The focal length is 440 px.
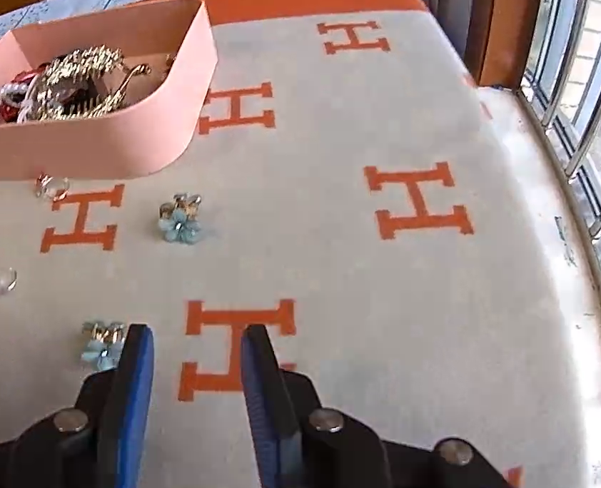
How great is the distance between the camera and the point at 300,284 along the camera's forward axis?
18.7cm

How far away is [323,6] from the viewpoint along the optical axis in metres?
0.317

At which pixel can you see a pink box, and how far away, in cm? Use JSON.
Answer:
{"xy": [88, 150], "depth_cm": 20.7}

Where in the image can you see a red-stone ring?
(51,186)

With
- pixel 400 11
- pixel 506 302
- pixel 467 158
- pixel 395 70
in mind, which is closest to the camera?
pixel 506 302

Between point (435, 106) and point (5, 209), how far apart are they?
0.268 metres

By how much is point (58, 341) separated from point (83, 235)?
0.196 feet

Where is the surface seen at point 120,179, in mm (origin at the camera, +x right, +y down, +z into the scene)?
(-99, -36, 226)

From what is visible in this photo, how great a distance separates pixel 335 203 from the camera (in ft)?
0.687

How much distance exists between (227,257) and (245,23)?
210mm

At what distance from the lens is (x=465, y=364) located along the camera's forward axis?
163mm

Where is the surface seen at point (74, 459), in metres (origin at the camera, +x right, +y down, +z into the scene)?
(-0.038, 0.040, 0.065)

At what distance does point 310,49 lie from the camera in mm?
281

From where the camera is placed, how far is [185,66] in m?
0.221

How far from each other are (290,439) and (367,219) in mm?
138

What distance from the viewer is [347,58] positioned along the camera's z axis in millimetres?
273

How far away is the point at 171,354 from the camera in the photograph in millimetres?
171

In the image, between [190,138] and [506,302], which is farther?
[190,138]

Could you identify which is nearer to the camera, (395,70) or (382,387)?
(382,387)
